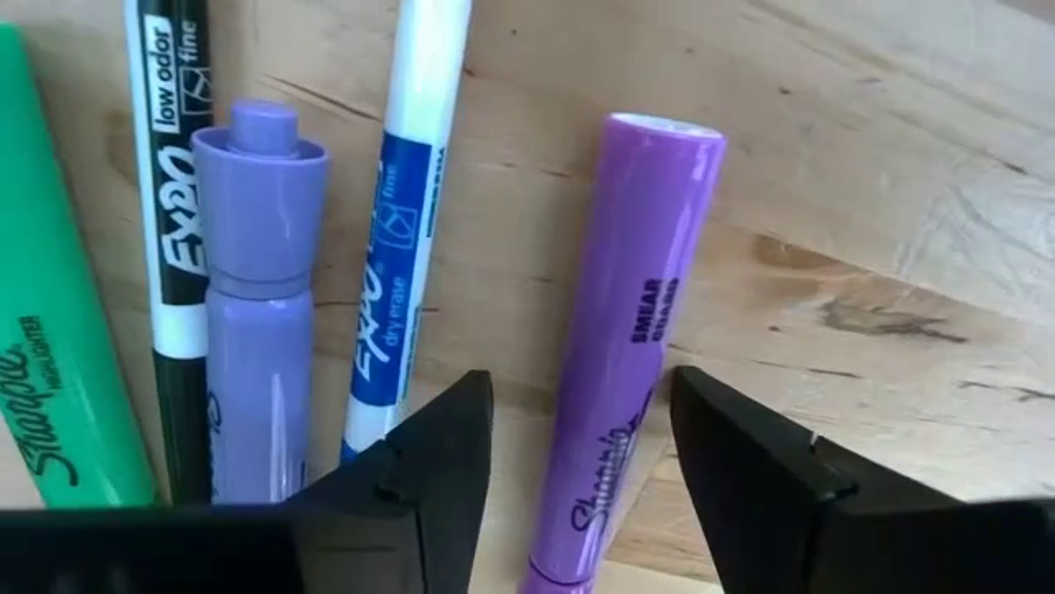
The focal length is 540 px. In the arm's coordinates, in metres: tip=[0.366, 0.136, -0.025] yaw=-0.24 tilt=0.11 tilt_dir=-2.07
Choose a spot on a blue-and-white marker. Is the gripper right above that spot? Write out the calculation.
Blue-and-white marker: pixel (404, 215)
Where the gripper would land: (583, 391)
Offset right in the picture ≈ -0.030 m
Offset up in the picture ≈ 0.041 m
Picture right, in the arm's axes = (cos(yaw), sin(yaw)) = (cos(-0.24), sin(-0.24)) = (0.971, -0.238)
Picture up, in the arm's axes = (-sin(yaw), cos(yaw)) = (0.238, 0.971)
Move = offset right × picture right + offset up × picture up = -0.030 × (0.971, -0.238) + 0.041 × (0.238, 0.971) = (-0.019, 0.047) m
Goal = tip + move = (0.366, 0.136) + (-0.019, 0.047) = (0.347, 0.183) m
Length of the move = √((-0.019)² + 0.047²) = 0.051 m
Lined up (within 0.02 m)? 0.051 ≥ 0.02, so no
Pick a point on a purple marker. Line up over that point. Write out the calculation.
Purple marker: pixel (627, 330)
Where the gripper would land: (583, 391)
Offset right in the picture ≈ 0.005 m
Offset up in the picture ≈ 0.023 m
Picture right, in the arm's axes = (cos(yaw), sin(yaw)) = (cos(-0.24), sin(-0.24)) = (0.971, -0.238)
Picture up, in the arm's axes = (-sin(yaw), cos(yaw)) = (0.238, 0.971)
Move = offset right × picture right + offset up × picture up = 0.005 × (0.971, -0.238) + 0.023 × (0.238, 0.971) = (0.010, 0.021) m
Goal = tip + move = (0.366, 0.136) + (0.010, 0.021) = (0.376, 0.157) m
Length of the move = √(0.010² + 0.021²) = 0.023 m
Lined up before the move (within 0.02 m)? 0.023 ≥ 0.02, so no
